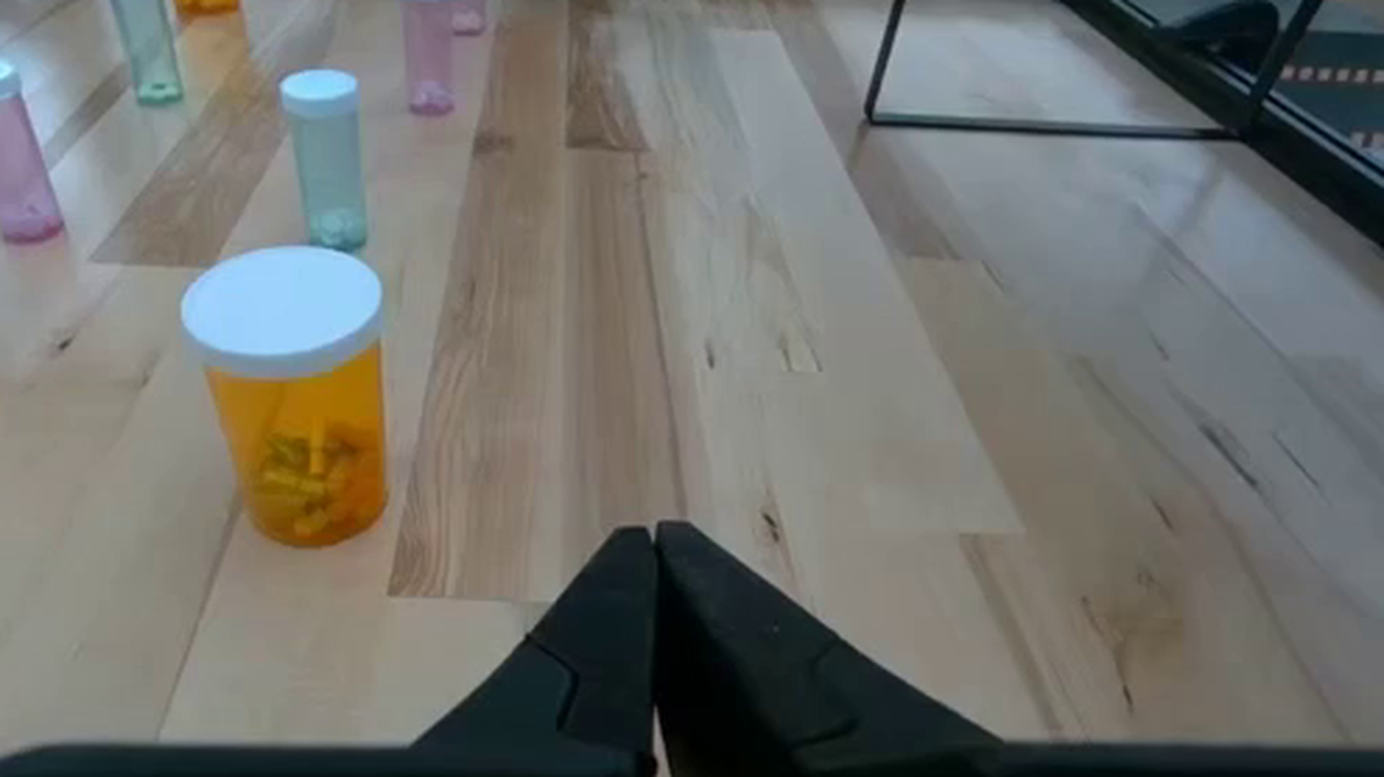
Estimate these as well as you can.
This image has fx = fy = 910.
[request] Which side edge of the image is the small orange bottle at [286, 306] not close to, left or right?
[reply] right
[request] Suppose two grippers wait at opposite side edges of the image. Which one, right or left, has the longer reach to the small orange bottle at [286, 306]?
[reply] right
